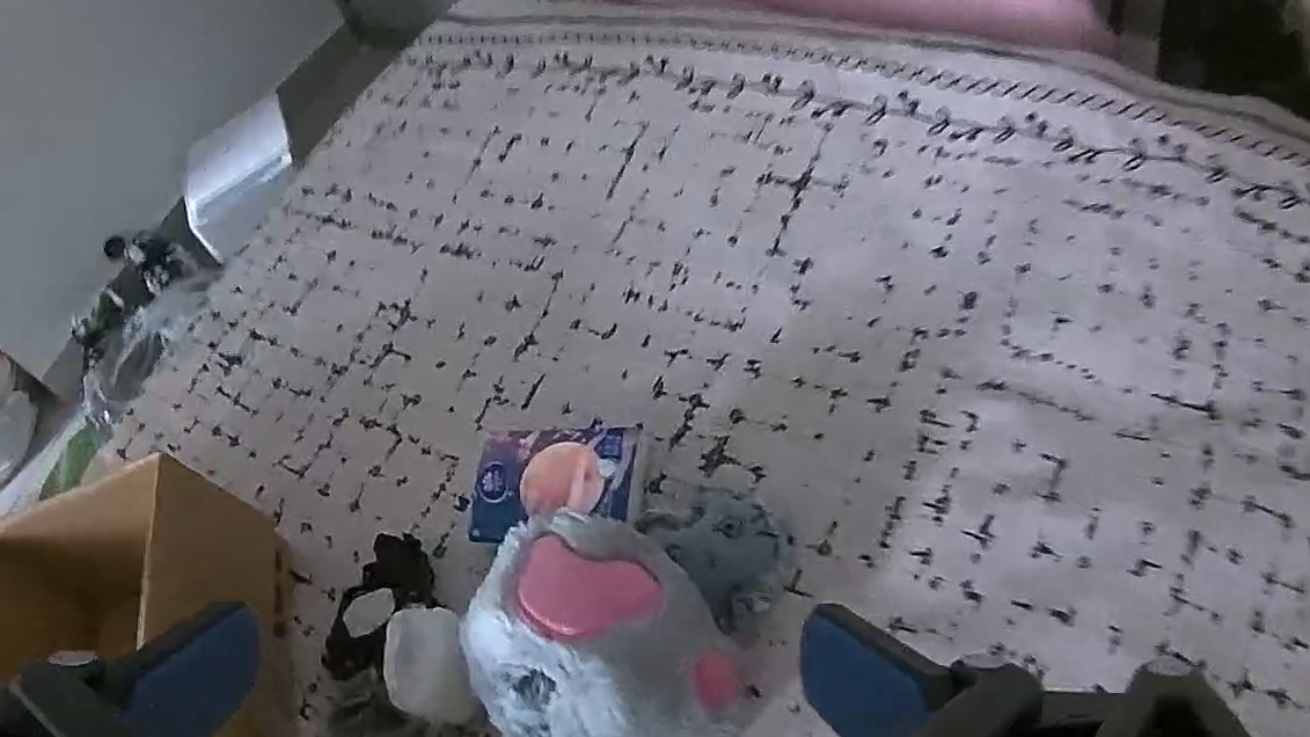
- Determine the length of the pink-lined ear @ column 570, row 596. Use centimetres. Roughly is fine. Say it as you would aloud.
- four centimetres
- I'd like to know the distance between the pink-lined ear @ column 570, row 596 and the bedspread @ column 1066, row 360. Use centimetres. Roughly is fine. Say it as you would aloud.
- twenty-two centimetres
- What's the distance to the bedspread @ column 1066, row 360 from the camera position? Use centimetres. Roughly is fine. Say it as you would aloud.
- thirty centimetres
